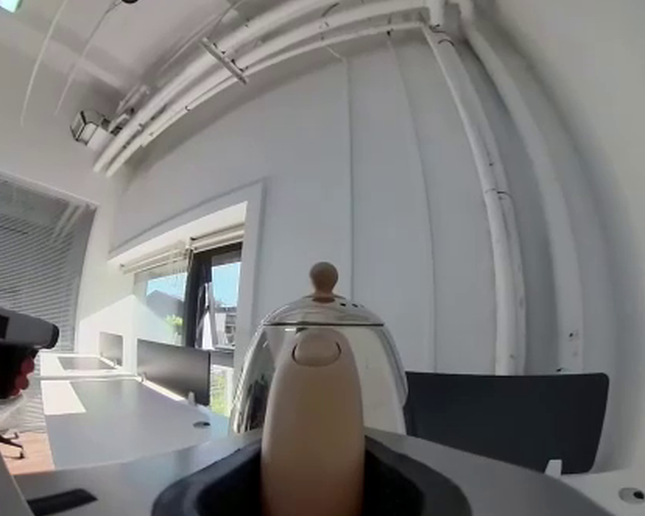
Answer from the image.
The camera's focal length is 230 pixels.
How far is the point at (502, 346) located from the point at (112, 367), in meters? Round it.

2.36 m.

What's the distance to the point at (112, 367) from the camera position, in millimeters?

1318 mm.

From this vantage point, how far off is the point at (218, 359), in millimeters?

1358 mm.

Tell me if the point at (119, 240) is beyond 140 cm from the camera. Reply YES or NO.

YES.

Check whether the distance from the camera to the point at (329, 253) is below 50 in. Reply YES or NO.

YES.

